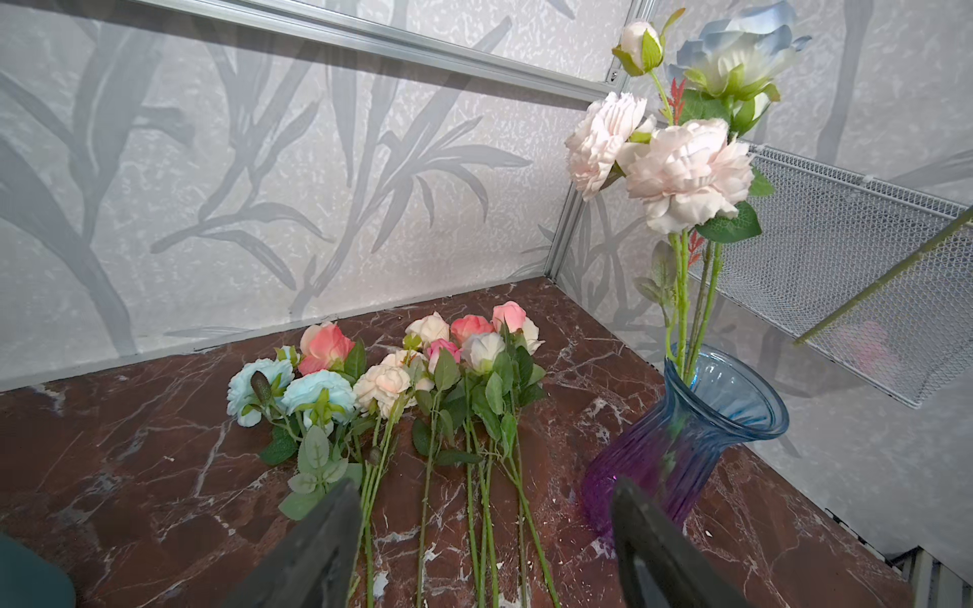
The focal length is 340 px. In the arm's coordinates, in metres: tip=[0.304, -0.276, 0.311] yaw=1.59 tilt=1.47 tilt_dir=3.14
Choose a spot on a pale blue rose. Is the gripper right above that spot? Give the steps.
Pale blue rose: at (305, 389)
Going straight down, the gripper lands: below the picture
Offset right in the picture ≈ -0.159 m
Offset up in the picture ≈ 0.235 m
Picture right, in the arm's axes = (cos(yaw), sin(yaw)) = (cos(1.59), sin(1.59)) = (-0.019, 1.000)
Picture up, in the arm's axes = (-sin(yaw), cos(yaw)) = (-1.000, -0.019)
Move = offset right × picture right + offset up × picture up = -0.159 × (-0.019, 1.000) + 0.235 × (-1.000, -0.019) = (-0.232, -0.163) m
Target = tip + move = (0.304, -0.276) + (-0.232, -0.163) = (0.072, -0.439) m
Length of the move = √((-0.232)² + (-0.163)²) = 0.284 m
Lined up (within 0.02 m)? 0.284 ≥ 0.02, so no
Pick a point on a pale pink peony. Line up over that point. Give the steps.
Pale pink peony: at (613, 119)
Going straight down, the gripper lands: below the picture
Offset right in the picture ≈ 0.080 m
Offset up in the picture ≈ 0.219 m
Picture right, in the arm's axes = (cos(yaw), sin(yaw)) = (cos(1.59), sin(1.59)) = (-0.019, 1.000)
Picture up, in the arm's axes = (-sin(yaw), cos(yaw)) = (-1.000, -0.019)
Move = offset right × picture right + offset up × picture up = 0.080 × (-0.019, 1.000) + 0.219 × (-1.000, -0.019) = (-0.221, 0.076) m
Target = tip + move = (0.304, -0.276) + (-0.221, 0.076) = (0.083, -0.200) m
Length of the move = √((-0.221)² + 0.076²) = 0.234 m
Lined up before the move (within 0.02 m)? 0.234 ≥ 0.02, so no
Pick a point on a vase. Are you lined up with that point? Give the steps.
Vase: at (711, 414)
Going straight down, the gripper lands: below the picture
Offset right in the picture ≈ 0.201 m
Offset up in the picture ≈ 0.127 m
Picture right, in the arm's axes = (cos(yaw), sin(yaw)) = (cos(1.59), sin(1.59)) = (-0.019, 1.000)
Picture up, in the arm's axes = (-sin(yaw), cos(yaw)) = (-1.000, -0.019)
Move = offset right × picture right + offset up × picture up = 0.201 × (-0.019, 1.000) + 0.127 × (-1.000, -0.019) = (-0.131, 0.199) m
Target = tip + move = (0.304, -0.276) + (-0.131, 0.199) = (0.173, -0.077) m
Length of the move = √((-0.131)² + 0.199²) = 0.238 m
Lined up (within 0.02 m)? 0.238 ≥ 0.02, so no
